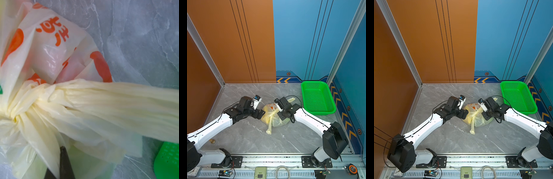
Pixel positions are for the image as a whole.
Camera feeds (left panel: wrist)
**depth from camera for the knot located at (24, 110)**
It's about 7.1 centimeters away.

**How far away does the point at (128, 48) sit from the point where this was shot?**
About 28.5 centimeters.

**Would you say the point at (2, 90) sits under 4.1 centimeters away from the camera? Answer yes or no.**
No.

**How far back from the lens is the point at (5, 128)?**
Its depth is about 7.0 centimeters.

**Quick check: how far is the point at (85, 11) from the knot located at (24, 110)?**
Roughly 25.4 centimeters.

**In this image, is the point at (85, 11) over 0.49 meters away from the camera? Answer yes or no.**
No.

